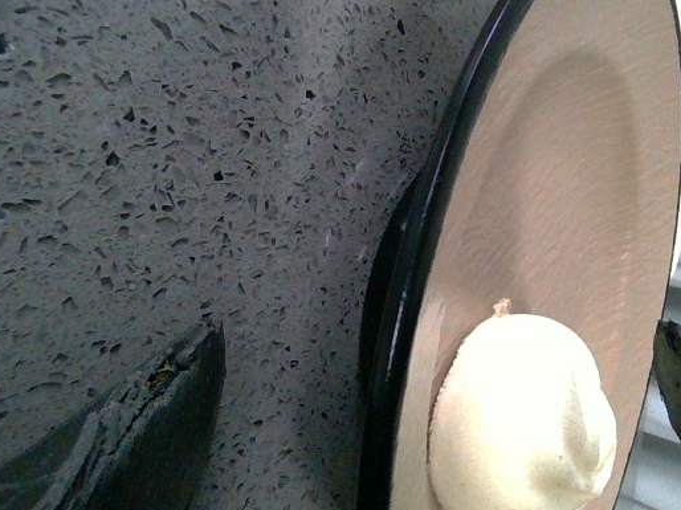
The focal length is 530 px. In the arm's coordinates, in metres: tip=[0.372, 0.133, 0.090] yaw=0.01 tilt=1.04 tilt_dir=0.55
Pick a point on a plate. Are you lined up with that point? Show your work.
Plate: pixel (542, 204)
Spot straight below the gripper: (293, 309)
Gap right in the picture ≈ 0.089 m
Gap up in the picture ≈ 0.023 m
Picture right, in the arm's axes = (cos(yaw), sin(yaw)) = (cos(0.01), sin(0.01)) = (1.000, 0.010)
Picture up, in the arm's axes = (-sin(yaw), cos(yaw)) = (-0.010, 1.000)
Move = gap right × picture right + gap up × picture up = 0.089 × (1.000, 0.010) + 0.023 × (-0.010, 1.000) = (0.089, 0.024) m
Target = tip + move = (0.372, 0.133) + (0.089, 0.024) = (0.461, 0.157) m
Distance to move = √(0.089² + 0.024²) = 0.092 m
Lined up (within 0.02 m)? 0.092 ≥ 0.02, so no
